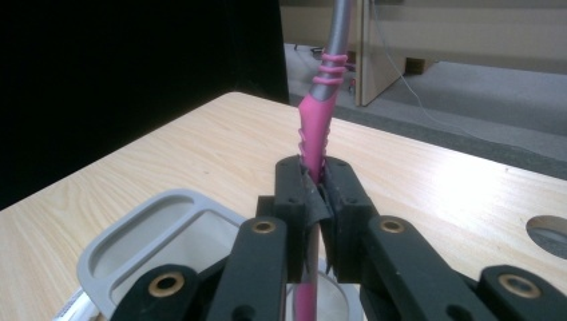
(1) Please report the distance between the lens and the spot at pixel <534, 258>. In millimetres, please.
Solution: around 241 millimetres
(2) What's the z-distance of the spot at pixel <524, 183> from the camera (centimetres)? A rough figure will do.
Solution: around 31 centimetres
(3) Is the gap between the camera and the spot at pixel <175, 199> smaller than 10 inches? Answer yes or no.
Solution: yes
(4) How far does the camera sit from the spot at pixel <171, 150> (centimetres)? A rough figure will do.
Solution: around 45 centimetres
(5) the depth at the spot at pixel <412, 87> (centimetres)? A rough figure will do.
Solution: around 187 centimetres
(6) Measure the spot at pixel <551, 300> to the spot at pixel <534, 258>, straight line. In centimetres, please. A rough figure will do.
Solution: around 26 centimetres
